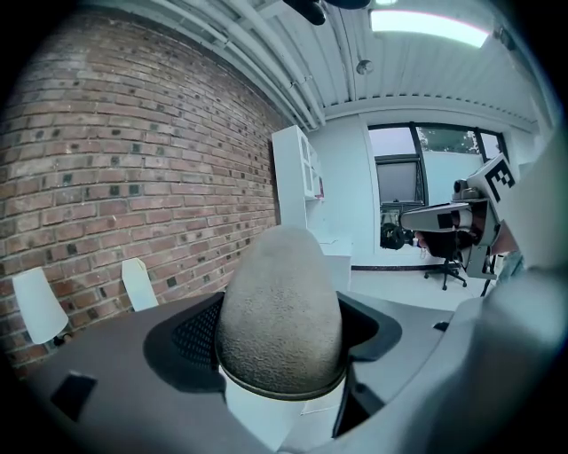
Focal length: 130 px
Measured from the camera, pixel <334, 191> is 2.10 m away.
By my estimate, pixel <403, 207> is 1.90 m from the camera.
The z-distance from the camera to pixel <372, 177> is 1.84 m.
In camera coordinates, pixel <331, 202> has a depth of 2.15 m.
By my estimate, pixel <334, 175> is 2.07 m from the camera.
Pixel <387, 215> appears at a camera distance of 2.04 m.
The distance from the camera to pixel <332, 202> is 2.14 m.
